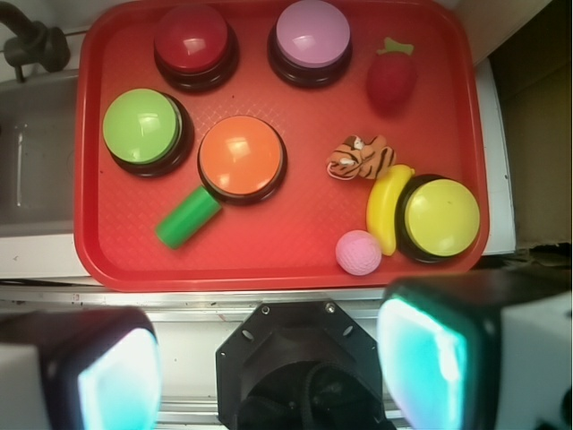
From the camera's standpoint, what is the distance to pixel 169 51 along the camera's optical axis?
279mm

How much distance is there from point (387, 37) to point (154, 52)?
0.25 meters

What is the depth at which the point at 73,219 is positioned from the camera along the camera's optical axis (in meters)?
0.27

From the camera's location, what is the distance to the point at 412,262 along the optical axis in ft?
0.95

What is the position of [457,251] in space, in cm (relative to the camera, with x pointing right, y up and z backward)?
(17.1, -3.0, -26.6)

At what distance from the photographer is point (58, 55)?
29.4 centimetres

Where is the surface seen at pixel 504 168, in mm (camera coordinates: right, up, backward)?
(257, 56, -309)

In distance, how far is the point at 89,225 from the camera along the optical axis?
280 mm

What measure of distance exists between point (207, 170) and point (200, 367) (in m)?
0.19

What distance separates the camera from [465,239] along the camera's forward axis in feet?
0.87

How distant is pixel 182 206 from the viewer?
27.0 cm

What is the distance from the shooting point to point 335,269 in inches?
11.38

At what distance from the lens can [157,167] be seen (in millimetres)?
282

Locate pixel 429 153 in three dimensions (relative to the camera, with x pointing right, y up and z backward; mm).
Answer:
(165, 69, -304)

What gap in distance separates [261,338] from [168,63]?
275 millimetres

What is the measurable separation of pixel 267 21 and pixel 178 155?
0.577 feet

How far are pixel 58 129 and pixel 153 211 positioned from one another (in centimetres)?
14.2

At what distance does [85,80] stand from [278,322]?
307 mm
